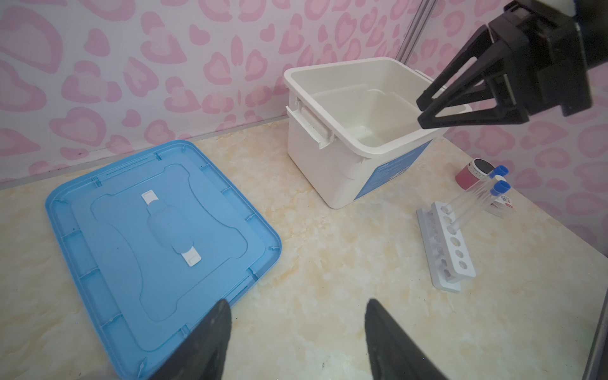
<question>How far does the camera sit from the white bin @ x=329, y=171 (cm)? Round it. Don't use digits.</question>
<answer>Thirty-eight centimetres.</answer>
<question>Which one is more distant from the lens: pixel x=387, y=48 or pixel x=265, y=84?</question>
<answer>Pixel x=387, y=48.</answer>
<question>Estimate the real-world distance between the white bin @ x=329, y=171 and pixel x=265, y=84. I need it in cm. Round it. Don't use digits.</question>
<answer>Thirty centimetres.</answer>
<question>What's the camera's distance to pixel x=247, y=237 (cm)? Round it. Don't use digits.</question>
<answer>Thirty-six centimetres.</answer>
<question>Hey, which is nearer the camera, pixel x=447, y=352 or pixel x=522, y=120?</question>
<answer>Pixel x=522, y=120.</answer>
